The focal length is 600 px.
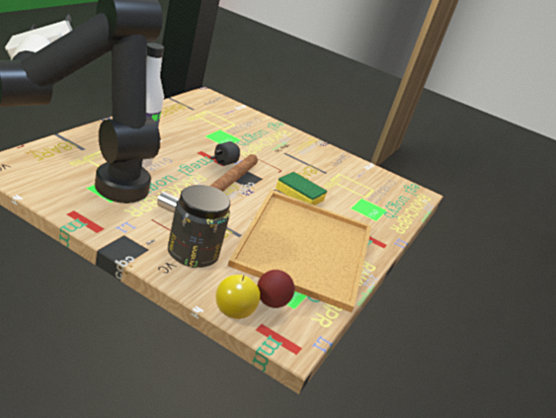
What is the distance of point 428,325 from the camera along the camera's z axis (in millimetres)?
2390

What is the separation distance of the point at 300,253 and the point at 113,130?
373 mm

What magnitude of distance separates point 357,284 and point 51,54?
1.990ft

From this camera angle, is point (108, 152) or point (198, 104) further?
point (198, 104)

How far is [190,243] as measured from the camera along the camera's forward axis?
89.2 centimetres

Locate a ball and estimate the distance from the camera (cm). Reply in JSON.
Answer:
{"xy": [276, 289], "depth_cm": 85.8}

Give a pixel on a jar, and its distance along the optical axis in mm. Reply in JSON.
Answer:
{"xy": [198, 225], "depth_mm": 875}

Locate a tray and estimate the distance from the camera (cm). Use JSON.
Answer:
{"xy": [305, 248], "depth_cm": 104.5}

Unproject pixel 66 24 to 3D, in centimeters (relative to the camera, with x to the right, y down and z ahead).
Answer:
(-39.4, -34.4, 109.6)

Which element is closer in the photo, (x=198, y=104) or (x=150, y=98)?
(x=150, y=98)

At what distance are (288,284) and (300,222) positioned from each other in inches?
10.31

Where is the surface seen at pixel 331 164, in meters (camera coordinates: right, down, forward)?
(0.121, -0.102, 1.374)

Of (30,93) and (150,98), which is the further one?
(150,98)

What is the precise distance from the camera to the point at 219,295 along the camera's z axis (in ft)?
2.71

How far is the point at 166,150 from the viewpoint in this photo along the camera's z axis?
1224mm

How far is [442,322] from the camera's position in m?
2.43

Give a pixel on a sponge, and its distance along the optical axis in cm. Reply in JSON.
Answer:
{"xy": [300, 189], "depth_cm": 117.7}

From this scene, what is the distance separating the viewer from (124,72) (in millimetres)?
943

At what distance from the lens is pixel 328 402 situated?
6.272ft

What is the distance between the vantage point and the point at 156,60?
1.05 metres

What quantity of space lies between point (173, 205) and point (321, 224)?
0.28 meters
